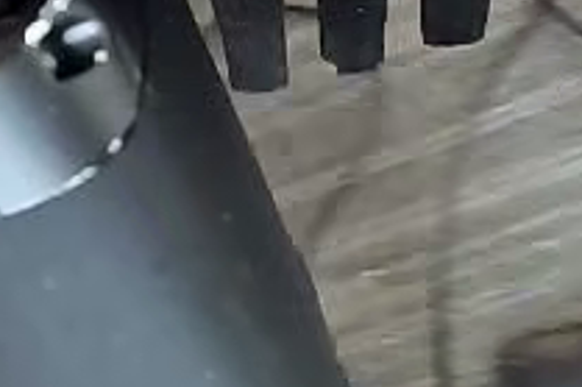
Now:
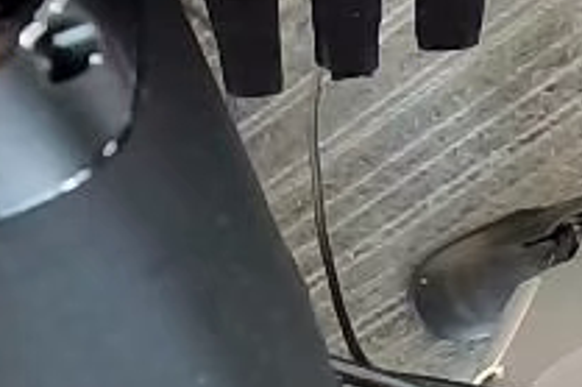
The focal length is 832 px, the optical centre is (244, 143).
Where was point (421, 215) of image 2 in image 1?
[527, 293]
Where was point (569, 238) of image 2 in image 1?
out of view
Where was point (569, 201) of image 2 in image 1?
out of view
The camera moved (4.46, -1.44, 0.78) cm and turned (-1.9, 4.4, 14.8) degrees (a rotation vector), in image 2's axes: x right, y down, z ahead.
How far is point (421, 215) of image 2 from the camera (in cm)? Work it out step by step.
In image 1: (527, 293)
Lens distortion: small
Without the rotation = (527, 293) rotated by (1.9, -4.4, -14.8) degrees = (481, 195)
Shift in x = 481 − 421 = 60 px
Pixels from centre = 481 − 244 = 237 px
Depth = (focal length × move right − pixels from centre × move ahead) / shift = (832 × 4.46 − 237 × 0.78) / 60 = (3710.72 − 184.86) / 60 = 3525.86 / 60 = 58.8 cm
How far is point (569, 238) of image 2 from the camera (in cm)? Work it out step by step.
In image 1: out of view, so can't triangulate
Estimated depth ≈ 51.2 cm
